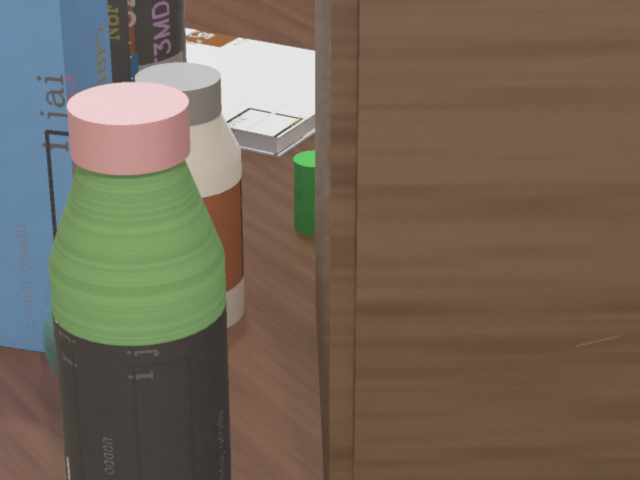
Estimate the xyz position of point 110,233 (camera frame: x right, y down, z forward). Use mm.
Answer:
(-51, -2, 376)

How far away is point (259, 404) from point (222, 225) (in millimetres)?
68

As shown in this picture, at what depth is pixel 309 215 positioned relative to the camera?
62.8 cm

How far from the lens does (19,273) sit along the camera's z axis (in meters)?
0.53

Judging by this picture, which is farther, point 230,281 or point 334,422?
point 230,281

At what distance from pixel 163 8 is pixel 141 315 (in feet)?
0.90

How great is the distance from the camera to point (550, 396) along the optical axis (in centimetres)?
39.7

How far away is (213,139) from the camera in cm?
53.2

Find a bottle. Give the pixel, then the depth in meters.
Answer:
(139, 296), 0.377 meters

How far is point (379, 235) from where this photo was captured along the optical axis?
14.80 inches

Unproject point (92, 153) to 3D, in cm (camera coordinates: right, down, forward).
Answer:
(-5.5, -2.1, 37.1)

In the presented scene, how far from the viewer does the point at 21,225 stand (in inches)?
20.62

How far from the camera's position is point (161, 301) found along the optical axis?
37.9 centimetres

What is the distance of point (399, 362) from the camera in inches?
15.42

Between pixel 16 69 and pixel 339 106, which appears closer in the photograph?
pixel 339 106

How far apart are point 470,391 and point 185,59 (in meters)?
0.30

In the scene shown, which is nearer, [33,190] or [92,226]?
[92,226]

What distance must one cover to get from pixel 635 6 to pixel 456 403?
0.11 metres
